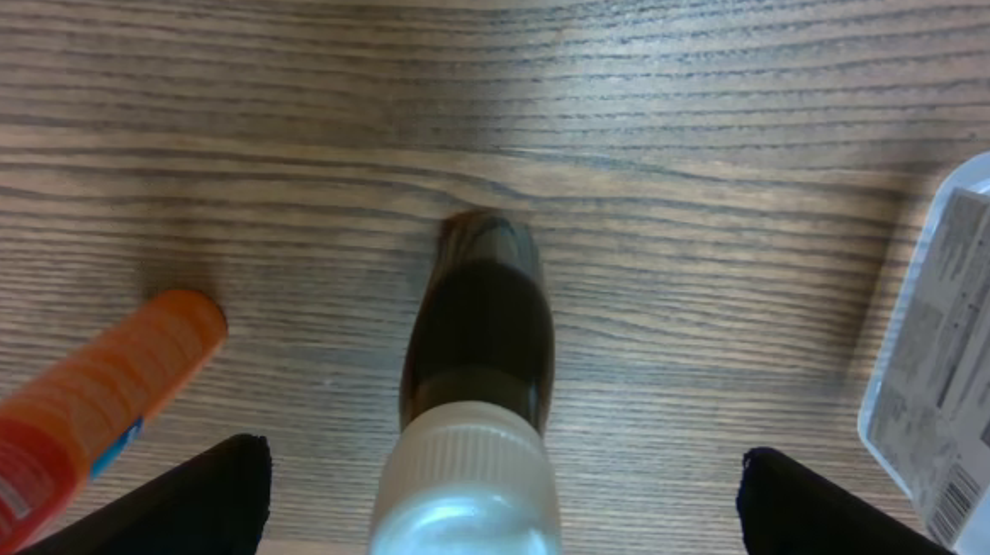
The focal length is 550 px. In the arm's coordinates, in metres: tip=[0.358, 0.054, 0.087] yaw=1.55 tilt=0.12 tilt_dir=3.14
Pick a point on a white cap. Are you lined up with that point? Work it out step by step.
White cap: pixel (467, 487)
Spot straight below the gripper: (497, 466)
Gap right in the image ≈ -0.004 m
Gap up in the image ≈ 0.006 m, after correcting for the viewing angle (in raw pixels, the point is below the landing spot)
Image right, in the arm's axes = (cos(yaw), sin(yaw)) = (cos(1.55), sin(1.55)) = (0.021, 1.000)
Image up, in the arm's axes = (-sin(yaw), cos(yaw)) = (-1.000, 0.021)
Move = gap right × image right + gap up × image up = -0.004 × (0.021, 1.000) + 0.006 × (-1.000, 0.021) = (-0.006, -0.004) m
Goal = tip + move = (0.358, 0.054) + (-0.006, -0.004) = (0.352, 0.050) m
Distance to move = √((-0.006)² + (-0.004)²) = 0.007 m
Lined up (within 0.02 m)? 0.007 < 0.02, so yes
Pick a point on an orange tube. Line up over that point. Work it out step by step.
Orange tube: pixel (77, 413)
Spot straight below the gripper: (497, 466)
Gap right in the image ≈ -0.098 m
Gap up in the image ≈ -0.011 m, after correcting for the viewing angle (in raw pixels, the point is above the landing spot)
Image right, in the arm's axes = (cos(yaw), sin(yaw)) = (cos(1.55), sin(1.55)) = (0.021, 1.000)
Image up, in the arm's axes = (-sin(yaw), cos(yaw)) = (-1.000, 0.021)
Move = gap right × image right + gap up × image up = -0.098 × (0.021, 1.000) + (-0.011) × (-1.000, 0.021) = (0.009, -0.098) m
Goal = tip + move = (0.358, 0.054) + (0.009, -0.098) = (0.367, -0.044) m
Distance to move = √(0.009² + (-0.098)²) = 0.098 m
Lined up before the move (within 0.02 m)? 0.098 ≥ 0.02, so no
